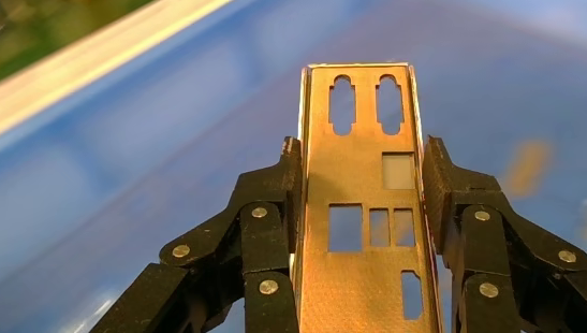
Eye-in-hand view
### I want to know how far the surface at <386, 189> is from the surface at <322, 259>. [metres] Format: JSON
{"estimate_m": 0.034}

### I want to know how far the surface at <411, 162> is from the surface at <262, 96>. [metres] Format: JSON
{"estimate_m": 0.206}

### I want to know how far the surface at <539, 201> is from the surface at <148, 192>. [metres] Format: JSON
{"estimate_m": 0.240}

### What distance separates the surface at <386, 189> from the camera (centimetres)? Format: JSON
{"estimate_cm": 16.2}

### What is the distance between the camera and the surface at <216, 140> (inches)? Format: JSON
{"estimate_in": 13.2}

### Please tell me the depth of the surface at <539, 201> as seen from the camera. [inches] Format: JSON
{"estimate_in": 9.6}

